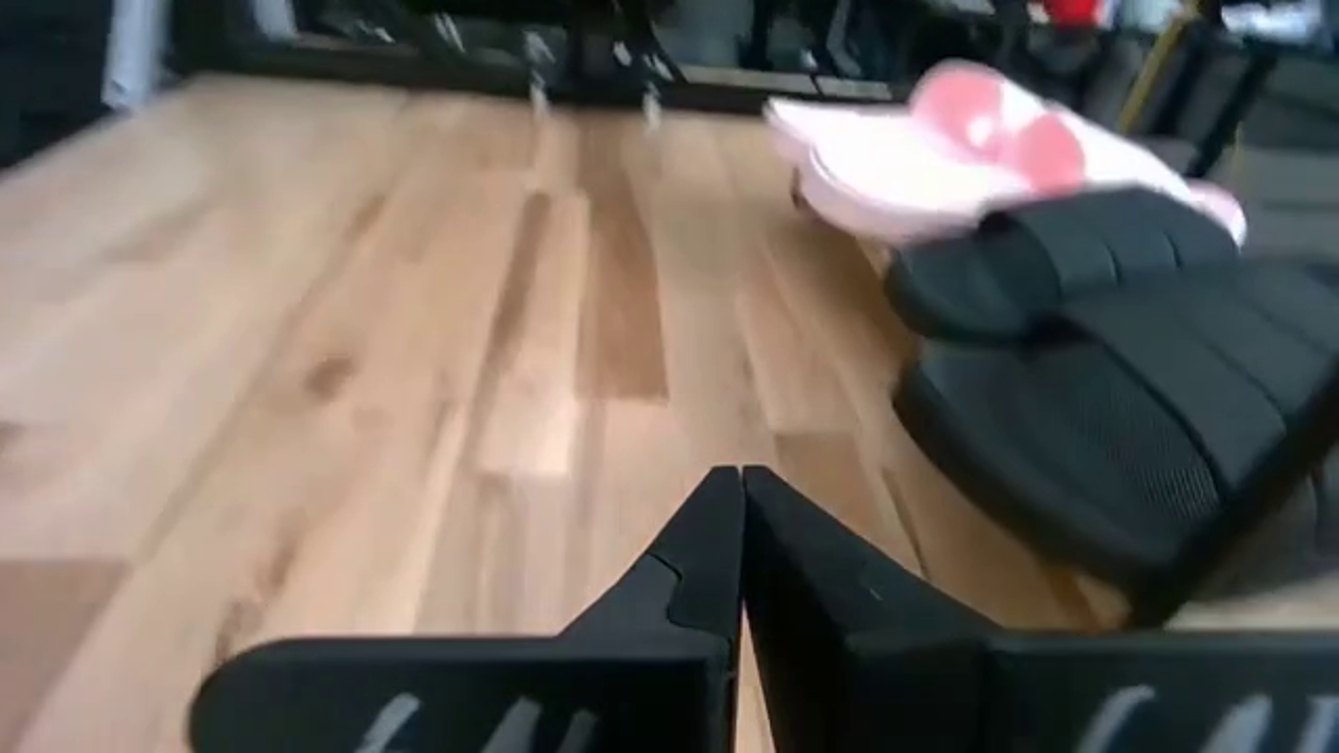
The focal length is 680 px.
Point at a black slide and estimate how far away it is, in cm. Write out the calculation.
Location: (978, 283)
Endpoints: (899, 313), (1193, 209)
Apparent size = √((1193 − 899)² + (313 − 209)²) = 312 px
True size ≈ 12.7 cm
Depth = focal length × true size / apparent size = 680 × 12.7 / 312 = 27.7 cm
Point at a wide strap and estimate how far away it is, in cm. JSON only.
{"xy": [1216, 337], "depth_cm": 19.7}
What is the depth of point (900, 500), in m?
0.281
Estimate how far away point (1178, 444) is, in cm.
18.2
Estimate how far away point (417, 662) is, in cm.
3.4
